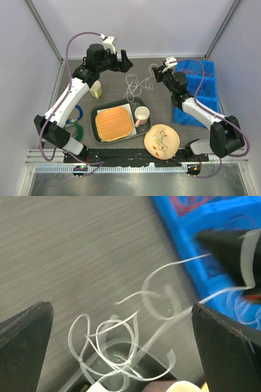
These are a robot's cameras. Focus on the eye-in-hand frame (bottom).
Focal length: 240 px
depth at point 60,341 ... 44.4 centimetres
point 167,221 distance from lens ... 57.3 centimetres
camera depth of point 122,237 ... 54.7 centimetres
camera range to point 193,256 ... 53.7 centimetres
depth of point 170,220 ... 56.1 centimetres
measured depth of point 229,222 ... 63.4 centimetres
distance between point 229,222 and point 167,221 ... 18.4 centimetres
